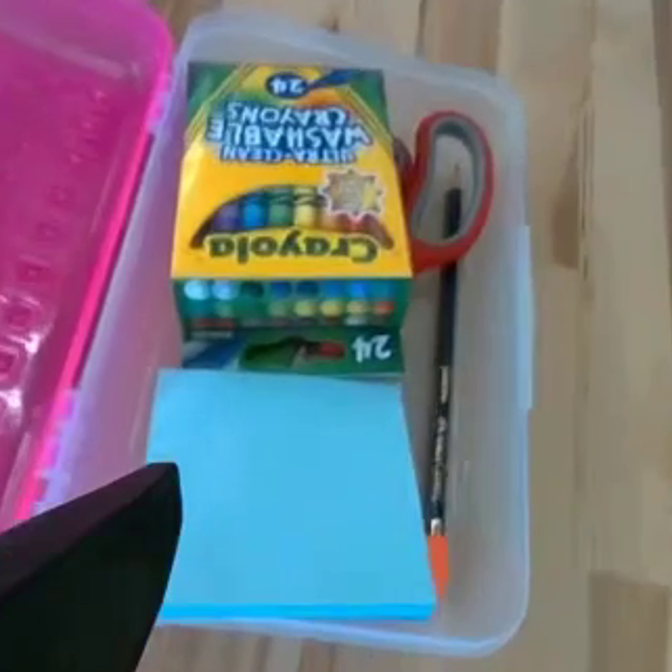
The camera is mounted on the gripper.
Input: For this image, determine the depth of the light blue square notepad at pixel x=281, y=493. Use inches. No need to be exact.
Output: roughly 7 in
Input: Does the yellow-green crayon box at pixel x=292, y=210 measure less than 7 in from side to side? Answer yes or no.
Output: yes
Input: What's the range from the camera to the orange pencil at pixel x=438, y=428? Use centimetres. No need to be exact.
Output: roughly 24 cm
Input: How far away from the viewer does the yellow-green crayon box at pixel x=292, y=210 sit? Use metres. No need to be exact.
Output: roughly 0.21 m
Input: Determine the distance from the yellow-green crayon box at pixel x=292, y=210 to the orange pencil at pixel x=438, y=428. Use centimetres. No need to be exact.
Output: roughly 9 cm
